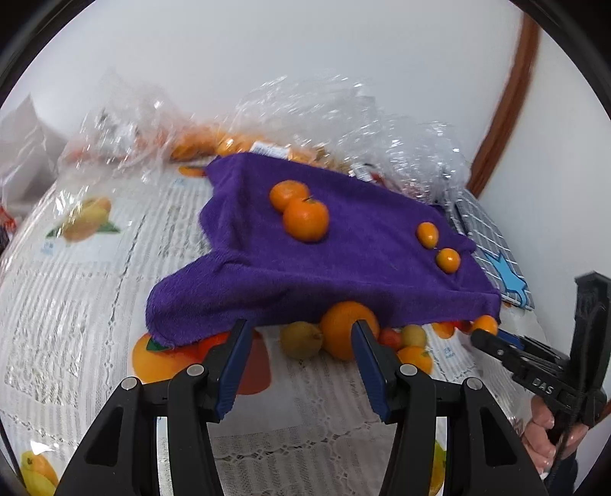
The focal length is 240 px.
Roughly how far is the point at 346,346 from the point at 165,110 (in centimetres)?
33.5

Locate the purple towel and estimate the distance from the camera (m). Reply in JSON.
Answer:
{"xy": [363, 260], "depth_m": 0.233}

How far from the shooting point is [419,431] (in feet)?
0.14

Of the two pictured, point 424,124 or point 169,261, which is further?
point 424,124

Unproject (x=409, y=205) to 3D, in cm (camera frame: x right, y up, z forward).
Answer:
(17.8, 9.7, 34.7)

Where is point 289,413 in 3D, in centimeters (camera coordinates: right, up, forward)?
(-0.7, -8.4, 11.3)

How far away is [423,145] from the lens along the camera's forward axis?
35.1cm

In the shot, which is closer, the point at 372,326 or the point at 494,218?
the point at 372,326

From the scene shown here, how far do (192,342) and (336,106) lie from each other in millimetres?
423

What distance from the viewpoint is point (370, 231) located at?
0.28 m

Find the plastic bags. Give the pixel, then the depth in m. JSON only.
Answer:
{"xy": [325, 115], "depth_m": 0.353}

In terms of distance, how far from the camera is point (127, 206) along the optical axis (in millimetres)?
184

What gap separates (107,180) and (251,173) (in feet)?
0.58

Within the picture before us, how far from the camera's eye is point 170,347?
114mm

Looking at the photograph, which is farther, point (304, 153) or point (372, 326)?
point (304, 153)

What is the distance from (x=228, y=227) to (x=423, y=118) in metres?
0.55

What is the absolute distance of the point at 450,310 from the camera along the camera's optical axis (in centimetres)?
19.9

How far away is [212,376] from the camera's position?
0.234 ft

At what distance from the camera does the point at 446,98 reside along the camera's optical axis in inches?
15.48
